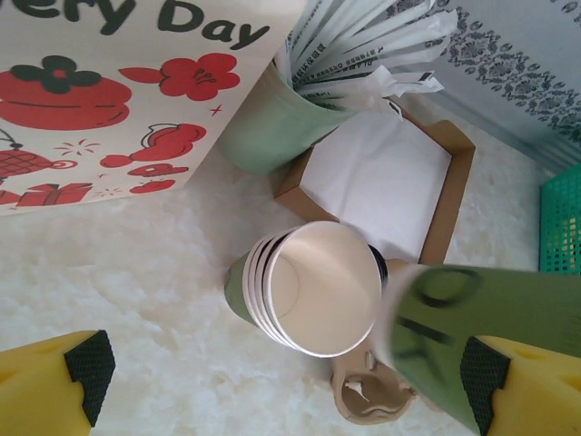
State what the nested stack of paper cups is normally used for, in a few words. Holding drinks.
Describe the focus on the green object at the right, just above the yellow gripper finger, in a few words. Blurry, out of focus.
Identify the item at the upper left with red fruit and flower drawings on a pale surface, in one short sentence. It looks like a printed paper bag or box with red fruit and flower drawings.
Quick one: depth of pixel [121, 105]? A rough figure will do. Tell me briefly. About 18 cm from the camera.
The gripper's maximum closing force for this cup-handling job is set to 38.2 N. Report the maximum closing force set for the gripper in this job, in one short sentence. The maximum closing force is set to 38.2 N.
